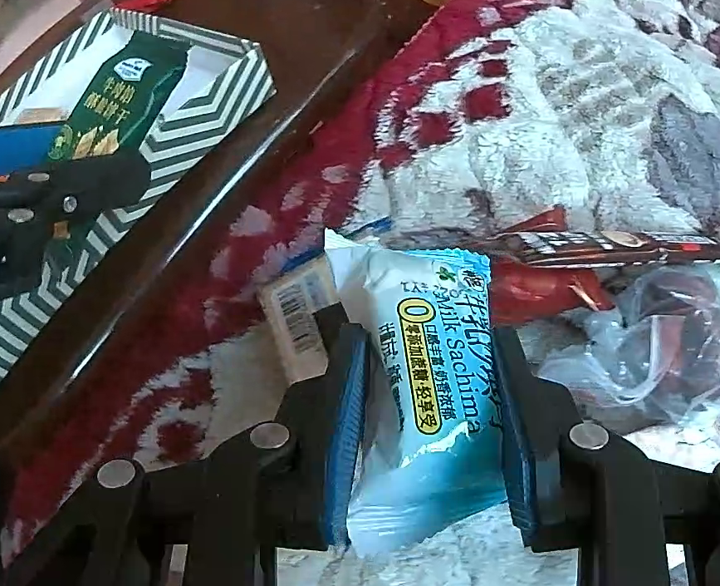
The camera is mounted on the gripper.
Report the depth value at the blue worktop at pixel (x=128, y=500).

Not visible.

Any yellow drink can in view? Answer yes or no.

No.

